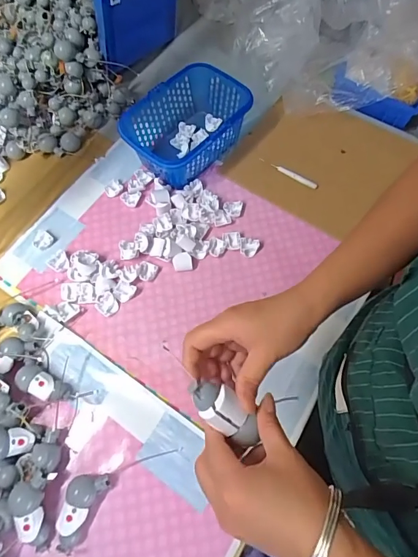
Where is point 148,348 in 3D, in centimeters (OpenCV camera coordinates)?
(-9.1, 10.2, 64.4)

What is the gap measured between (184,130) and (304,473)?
0.65 m

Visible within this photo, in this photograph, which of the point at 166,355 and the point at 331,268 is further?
the point at 166,355

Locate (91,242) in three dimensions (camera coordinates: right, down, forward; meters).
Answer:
(-0.204, -0.065, 0.715)

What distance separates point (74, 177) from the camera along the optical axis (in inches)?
30.75

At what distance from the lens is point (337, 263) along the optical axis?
379 millimetres

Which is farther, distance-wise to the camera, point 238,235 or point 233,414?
point 238,235

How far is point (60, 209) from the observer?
2.399 ft

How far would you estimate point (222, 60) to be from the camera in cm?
82.5

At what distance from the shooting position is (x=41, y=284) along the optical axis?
2.211 feet

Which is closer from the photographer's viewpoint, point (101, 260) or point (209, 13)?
point (101, 260)

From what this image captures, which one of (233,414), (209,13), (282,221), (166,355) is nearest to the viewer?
(233,414)

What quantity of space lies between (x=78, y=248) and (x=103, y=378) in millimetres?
224

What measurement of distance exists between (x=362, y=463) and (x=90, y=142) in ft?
2.25

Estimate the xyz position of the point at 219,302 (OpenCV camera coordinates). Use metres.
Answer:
(0.016, 0.035, 0.666)

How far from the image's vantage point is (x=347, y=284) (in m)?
0.37

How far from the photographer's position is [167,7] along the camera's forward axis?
805mm

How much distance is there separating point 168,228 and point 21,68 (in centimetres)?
41.4

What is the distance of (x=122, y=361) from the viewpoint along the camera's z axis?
63.8 centimetres

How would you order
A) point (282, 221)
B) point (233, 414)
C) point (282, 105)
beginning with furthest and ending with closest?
point (282, 105) → point (282, 221) → point (233, 414)

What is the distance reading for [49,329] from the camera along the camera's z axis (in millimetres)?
646

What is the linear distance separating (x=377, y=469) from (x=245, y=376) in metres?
0.16

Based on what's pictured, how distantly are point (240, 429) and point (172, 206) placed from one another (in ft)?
1.45
